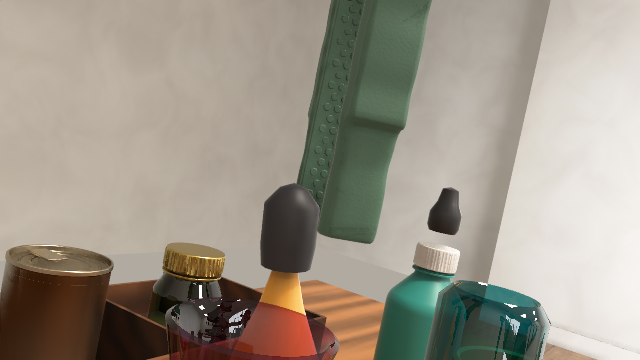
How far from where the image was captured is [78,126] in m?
3.446

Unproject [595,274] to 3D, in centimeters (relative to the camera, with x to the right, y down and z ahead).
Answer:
(168.6, 57.8, 373.5)

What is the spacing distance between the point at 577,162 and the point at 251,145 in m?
2.338

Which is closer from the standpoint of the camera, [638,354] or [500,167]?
[638,354]

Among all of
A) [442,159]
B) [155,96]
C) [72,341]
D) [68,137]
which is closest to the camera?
[72,341]

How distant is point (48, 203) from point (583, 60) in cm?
331.8

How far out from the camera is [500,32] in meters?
4.843

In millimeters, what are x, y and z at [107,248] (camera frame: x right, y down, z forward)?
(-1319, 425, 3787)

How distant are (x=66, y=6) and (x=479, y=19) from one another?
316.1 cm

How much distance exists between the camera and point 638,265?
3.613 m

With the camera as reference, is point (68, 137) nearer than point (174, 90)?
Yes

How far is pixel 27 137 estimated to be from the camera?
3.208 meters

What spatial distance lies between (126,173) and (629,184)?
10.051ft

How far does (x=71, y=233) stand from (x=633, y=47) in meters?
3.526

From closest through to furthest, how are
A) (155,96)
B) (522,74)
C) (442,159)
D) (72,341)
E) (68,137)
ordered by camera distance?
1. (72,341)
2. (68,137)
3. (155,96)
4. (522,74)
5. (442,159)

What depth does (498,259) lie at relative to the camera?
4055 millimetres

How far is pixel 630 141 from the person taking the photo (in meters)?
3.673

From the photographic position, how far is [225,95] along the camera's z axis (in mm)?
4385

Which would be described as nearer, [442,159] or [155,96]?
[155,96]

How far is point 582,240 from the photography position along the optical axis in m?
3.785

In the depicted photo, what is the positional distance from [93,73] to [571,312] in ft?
10.507

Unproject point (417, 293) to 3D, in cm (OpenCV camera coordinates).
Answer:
(7.0, 8.1, 43.7)

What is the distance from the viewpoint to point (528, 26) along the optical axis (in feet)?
15.514
